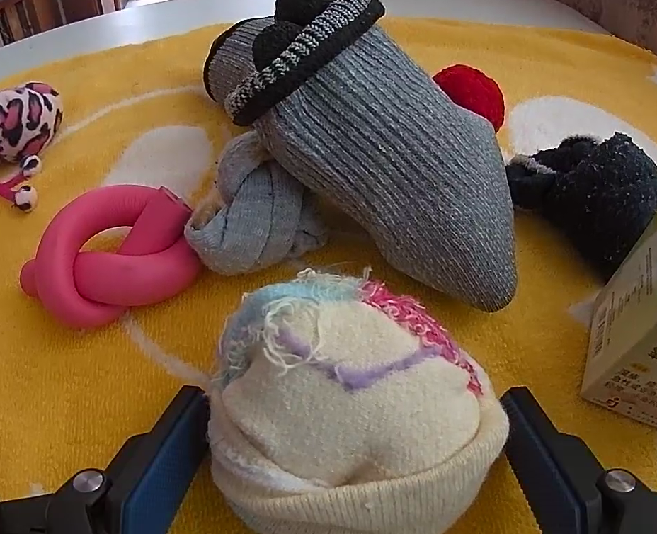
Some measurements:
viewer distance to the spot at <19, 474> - 10 cm
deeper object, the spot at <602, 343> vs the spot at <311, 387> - The spot at <602, 343>
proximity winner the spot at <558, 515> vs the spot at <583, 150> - The spot at <558, 515>
